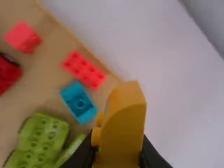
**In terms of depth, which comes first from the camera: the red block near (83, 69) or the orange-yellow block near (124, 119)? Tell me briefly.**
The orange-yellow block is nearer.

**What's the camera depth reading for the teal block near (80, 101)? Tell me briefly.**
Somewhere near 20.1 cm.

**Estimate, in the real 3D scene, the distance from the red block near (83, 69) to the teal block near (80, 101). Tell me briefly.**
4.9 cm

